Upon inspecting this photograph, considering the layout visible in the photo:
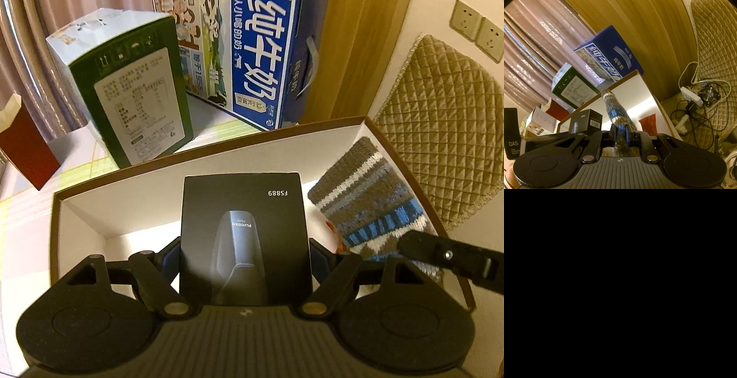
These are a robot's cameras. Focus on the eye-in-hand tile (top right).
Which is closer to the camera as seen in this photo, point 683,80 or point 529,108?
point 683,80

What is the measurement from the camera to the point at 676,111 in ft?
1.87

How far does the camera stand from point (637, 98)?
32.8cm

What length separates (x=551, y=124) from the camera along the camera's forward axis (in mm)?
627

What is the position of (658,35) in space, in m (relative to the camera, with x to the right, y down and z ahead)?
(0.194, -0.329, 0.455)

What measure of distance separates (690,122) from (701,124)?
0.07 metres

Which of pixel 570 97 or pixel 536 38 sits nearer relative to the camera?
pixel 570 97

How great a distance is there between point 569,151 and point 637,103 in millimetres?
293

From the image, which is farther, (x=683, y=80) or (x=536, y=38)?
(x=536, y=38)

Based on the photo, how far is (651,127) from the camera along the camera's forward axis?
9.91 inches

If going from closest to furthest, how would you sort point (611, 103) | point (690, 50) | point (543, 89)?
point (611, 103), point (690, 50), point (543, 89)

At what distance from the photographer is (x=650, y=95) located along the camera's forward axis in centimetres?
32.8

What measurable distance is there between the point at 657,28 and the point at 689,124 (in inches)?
20.24

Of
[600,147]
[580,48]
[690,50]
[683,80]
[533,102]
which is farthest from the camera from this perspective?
[533,102]

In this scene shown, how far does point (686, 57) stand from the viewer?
56.7 cm

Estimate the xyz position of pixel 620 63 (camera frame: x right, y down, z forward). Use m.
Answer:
(0.003, -0.122, 0.345)

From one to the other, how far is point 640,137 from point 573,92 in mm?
373

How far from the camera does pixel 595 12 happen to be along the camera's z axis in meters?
0.34

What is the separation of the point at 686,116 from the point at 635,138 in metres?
0.52

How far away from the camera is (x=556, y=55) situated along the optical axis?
3.600 ft

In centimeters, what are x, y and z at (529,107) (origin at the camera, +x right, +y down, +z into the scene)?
(-166.3, 11.8, 149.4)

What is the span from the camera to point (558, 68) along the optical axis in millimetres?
1201

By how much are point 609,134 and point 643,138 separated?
32mm
